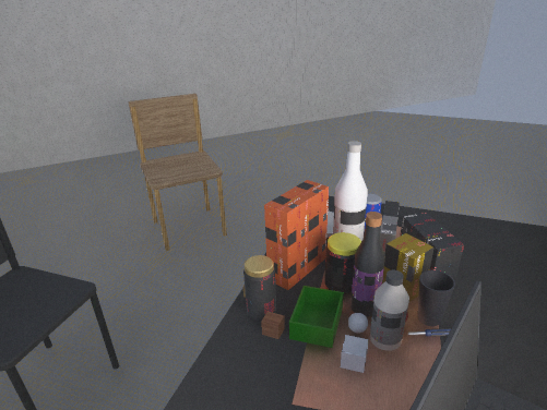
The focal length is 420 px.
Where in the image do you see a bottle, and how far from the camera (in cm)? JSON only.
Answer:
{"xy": [351, 195], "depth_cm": 95.6}

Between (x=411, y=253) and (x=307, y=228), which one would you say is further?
(x=307, y=228)

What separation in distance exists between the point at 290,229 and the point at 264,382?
0.308m

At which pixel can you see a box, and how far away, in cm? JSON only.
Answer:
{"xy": [389, 222], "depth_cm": 103.9}

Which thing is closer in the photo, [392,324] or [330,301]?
[392,324]

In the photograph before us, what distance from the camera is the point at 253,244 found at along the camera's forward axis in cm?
271.9

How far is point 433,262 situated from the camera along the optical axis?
94.4 cm

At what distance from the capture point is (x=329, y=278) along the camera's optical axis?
93.8 centimetres

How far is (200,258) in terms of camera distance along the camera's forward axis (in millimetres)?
2601

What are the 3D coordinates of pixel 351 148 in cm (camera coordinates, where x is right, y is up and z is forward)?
(17.1, 12.3, 92.8)

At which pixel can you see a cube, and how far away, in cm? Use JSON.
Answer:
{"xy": [354, 353], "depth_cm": 73.8}

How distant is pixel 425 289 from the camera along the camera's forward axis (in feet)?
2.648

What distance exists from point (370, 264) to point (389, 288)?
0.076 meters

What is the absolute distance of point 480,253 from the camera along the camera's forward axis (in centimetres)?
106.2

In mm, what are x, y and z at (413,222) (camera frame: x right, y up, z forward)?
(344, -45, 1024)

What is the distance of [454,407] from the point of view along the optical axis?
1.973ft

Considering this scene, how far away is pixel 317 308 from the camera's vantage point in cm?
90.2

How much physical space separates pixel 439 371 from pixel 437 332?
0.330m

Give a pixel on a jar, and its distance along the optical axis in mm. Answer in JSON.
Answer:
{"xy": [260, 286], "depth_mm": 830}

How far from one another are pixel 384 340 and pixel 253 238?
2.031m
